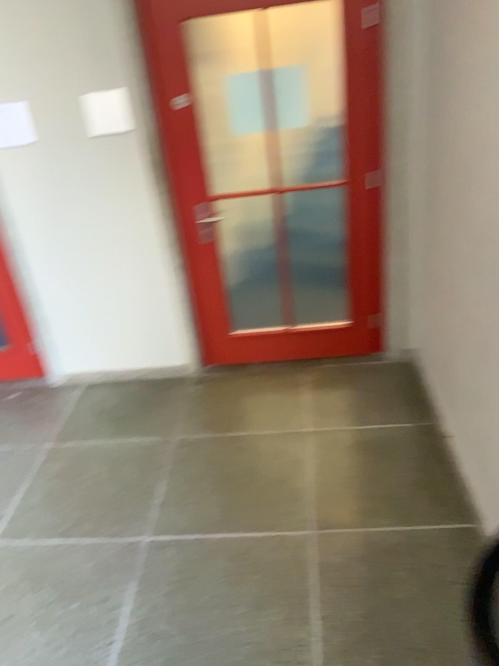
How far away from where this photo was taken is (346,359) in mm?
3496

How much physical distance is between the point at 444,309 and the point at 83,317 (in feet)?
7.03

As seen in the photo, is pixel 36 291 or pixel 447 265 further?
pixel 36 291

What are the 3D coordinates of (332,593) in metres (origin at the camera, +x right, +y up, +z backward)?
(0.31, -0.98, -2.08)

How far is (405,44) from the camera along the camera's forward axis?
2643 mm

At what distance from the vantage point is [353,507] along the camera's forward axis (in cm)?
243

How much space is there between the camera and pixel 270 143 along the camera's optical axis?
3.00m

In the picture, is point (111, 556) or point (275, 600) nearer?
point (275, 600)

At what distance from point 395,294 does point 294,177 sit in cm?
92

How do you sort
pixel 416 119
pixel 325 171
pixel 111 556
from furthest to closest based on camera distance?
pixel 325 171, pixel 416 119, pixel 111 556

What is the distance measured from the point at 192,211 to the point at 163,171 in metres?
0.27

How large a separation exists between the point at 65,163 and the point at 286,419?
72.6 inches

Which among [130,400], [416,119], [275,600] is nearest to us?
[275,600]

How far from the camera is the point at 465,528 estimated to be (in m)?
2.27

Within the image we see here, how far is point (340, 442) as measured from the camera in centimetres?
283

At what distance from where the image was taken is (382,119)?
9.43 feet

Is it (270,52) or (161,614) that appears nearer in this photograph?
(161,614)

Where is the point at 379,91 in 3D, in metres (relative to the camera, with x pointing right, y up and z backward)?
(0.65, 1.22, -2.82)

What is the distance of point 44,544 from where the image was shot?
247 centimetres

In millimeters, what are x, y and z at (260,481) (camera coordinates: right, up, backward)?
(45, -718, -2654)

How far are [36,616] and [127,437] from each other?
1066 mm

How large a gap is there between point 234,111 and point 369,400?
1.73 meters

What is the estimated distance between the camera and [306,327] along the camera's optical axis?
351 centimetres
